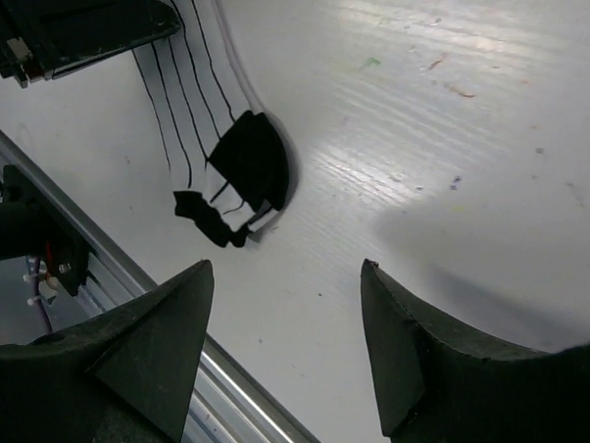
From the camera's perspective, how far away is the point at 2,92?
47.9cm

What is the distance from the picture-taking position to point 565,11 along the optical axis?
13.5 cm

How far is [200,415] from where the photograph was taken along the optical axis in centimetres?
31.3

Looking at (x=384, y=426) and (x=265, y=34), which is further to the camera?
(x=265, y=34)

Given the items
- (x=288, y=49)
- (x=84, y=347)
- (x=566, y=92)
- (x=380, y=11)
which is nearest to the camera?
(x=84, y=347)

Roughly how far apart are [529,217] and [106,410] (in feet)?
0.513

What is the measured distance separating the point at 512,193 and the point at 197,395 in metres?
0.279

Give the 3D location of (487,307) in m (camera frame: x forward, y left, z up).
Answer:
(0.166, -0.084, -0.038)

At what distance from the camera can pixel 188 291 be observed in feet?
0.385

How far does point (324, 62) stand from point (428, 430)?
0.176 metres

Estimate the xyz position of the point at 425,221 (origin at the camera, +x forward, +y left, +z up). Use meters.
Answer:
(0.178, -0.061, 0.000)

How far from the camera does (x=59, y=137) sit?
0.400 metres

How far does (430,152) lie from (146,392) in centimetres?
14.5

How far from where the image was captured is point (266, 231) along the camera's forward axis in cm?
24.0

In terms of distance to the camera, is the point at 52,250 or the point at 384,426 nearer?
the point at 384,426

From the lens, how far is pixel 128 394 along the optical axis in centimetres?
7.8

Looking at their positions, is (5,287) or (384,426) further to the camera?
(5,287)

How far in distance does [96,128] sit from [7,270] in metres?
0.358

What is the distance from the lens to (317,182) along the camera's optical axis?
0.212 m

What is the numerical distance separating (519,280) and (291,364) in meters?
0.145

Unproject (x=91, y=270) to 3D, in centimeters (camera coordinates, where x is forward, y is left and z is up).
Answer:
(39.6, 20.9, -5.1)

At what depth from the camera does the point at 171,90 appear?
27.6 cm

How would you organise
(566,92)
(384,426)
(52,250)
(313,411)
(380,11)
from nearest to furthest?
1. (384,426)
2. (566,92)
3. (380,11)
4. (313,411)
5. (52,250)
